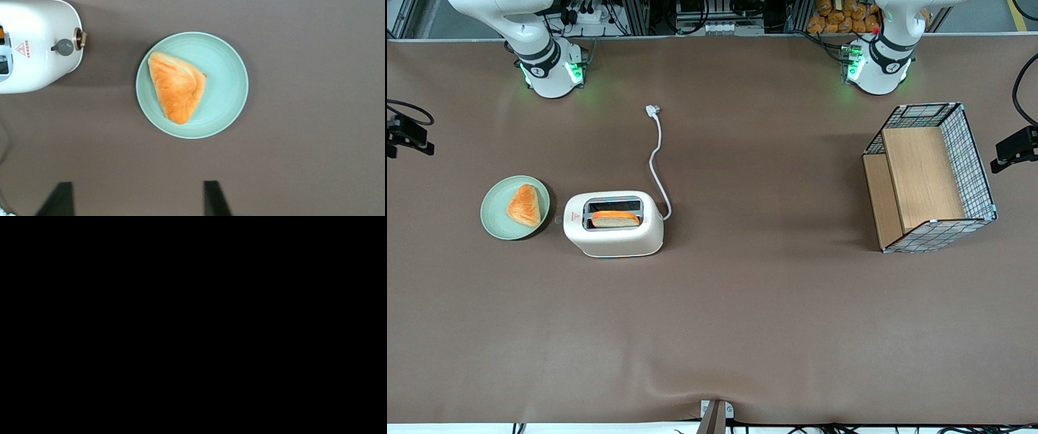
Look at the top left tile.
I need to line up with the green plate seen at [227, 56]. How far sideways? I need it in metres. right by 0.125 m
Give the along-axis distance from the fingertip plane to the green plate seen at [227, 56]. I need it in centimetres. ~41.3 cm
